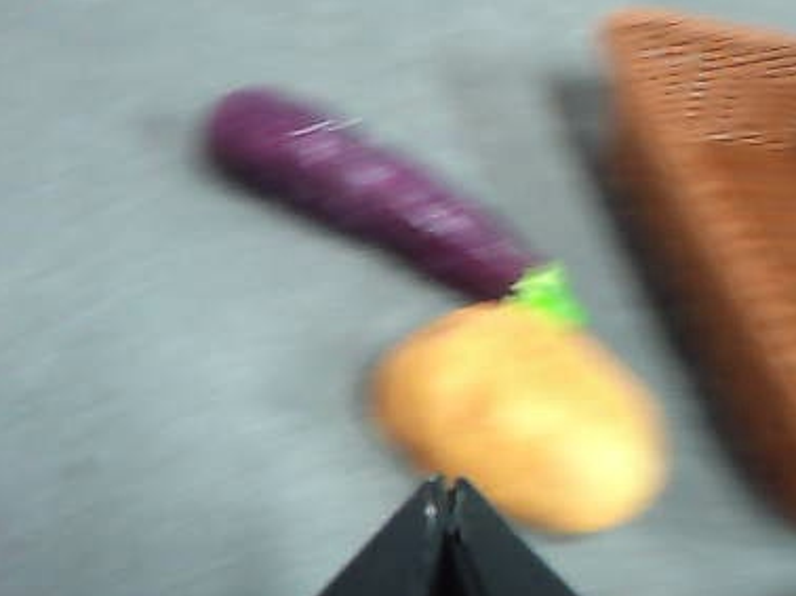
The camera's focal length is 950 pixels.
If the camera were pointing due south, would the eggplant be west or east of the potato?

East.

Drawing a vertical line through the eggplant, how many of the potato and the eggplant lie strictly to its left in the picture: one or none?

None.

